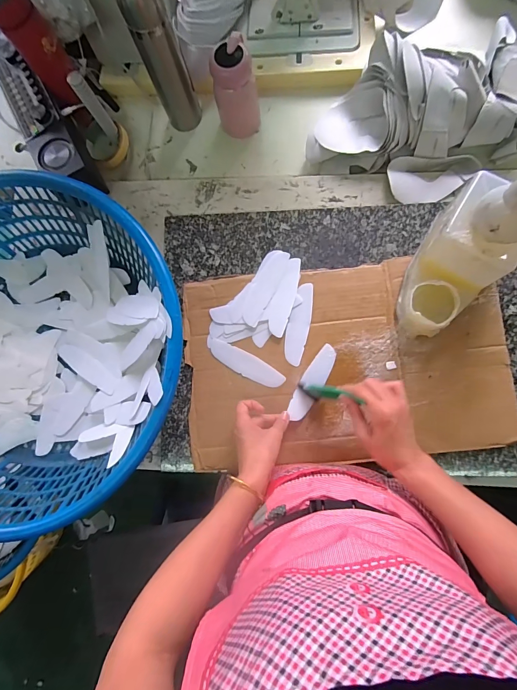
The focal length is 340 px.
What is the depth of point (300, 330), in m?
0.568
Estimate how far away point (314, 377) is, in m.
0.551
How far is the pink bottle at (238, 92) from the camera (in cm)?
59.8
